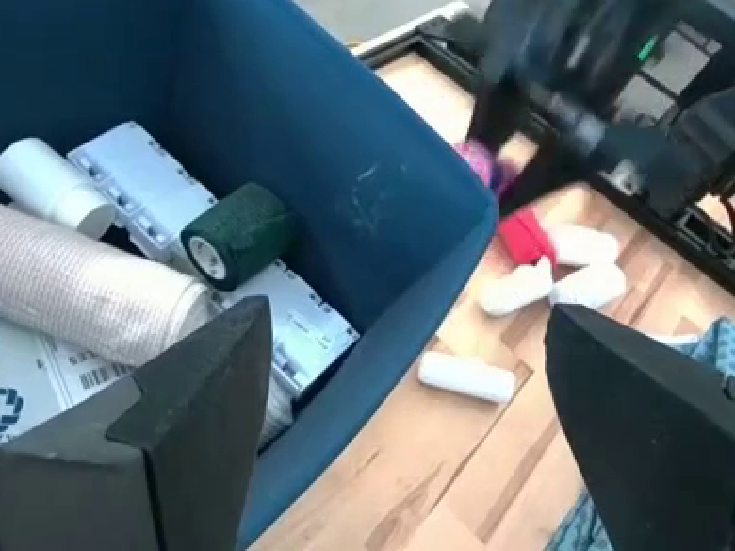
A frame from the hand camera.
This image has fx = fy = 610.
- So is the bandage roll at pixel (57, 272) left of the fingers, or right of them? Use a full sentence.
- The side of the gripper that the bandage roll at pixel (57, 272) is on is the left.
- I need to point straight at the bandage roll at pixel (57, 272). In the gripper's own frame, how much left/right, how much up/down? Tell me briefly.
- You'd move 173 mm left and 87 mm down.
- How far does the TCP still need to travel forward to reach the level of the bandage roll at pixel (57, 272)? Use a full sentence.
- Projected onto the approach axis, the distance from the fingertips to the bandage roll at pixel (57, 272) comes to 206 mm.
